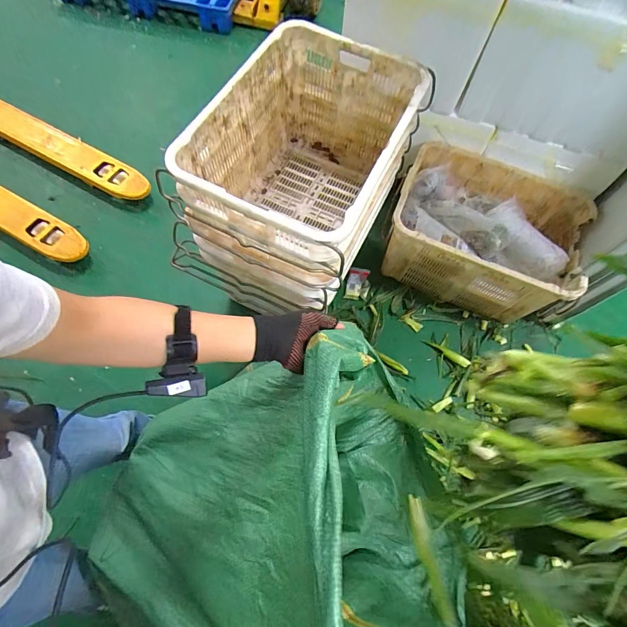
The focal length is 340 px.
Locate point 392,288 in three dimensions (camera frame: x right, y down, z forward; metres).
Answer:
(0.334, -0.104, 1.476)

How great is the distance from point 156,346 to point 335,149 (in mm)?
1156

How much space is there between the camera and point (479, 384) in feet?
1.703

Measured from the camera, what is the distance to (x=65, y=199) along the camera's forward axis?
175.6 cm

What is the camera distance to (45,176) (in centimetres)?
183.8

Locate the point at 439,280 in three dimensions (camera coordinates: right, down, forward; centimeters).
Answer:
(47.9, -12.4, 132.6)

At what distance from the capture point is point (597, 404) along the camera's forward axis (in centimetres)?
41.9

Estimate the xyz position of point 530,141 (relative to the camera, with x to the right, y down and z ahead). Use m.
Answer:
(0.728, -0.575, 1.194)

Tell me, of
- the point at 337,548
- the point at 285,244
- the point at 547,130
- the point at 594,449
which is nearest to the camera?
the point at 337,548

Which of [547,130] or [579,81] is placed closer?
[579,81]

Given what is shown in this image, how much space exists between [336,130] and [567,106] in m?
0.713

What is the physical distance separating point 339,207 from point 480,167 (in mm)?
554

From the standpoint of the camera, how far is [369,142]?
1.192 meters

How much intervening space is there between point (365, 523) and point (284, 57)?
1282 millimetres

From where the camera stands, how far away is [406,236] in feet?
3.961

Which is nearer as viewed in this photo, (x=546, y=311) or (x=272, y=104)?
(x=272, y=104)

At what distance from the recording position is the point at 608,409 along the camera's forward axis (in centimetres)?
40.4

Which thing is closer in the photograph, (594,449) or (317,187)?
(594,449)

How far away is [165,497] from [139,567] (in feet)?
0.405

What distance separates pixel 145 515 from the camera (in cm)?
63.8

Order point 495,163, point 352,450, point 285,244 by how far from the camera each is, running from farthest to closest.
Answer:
point 495,163 > point 285,244 > point 352,450

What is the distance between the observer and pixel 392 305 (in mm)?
1422

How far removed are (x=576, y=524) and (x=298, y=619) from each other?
1.139 feet
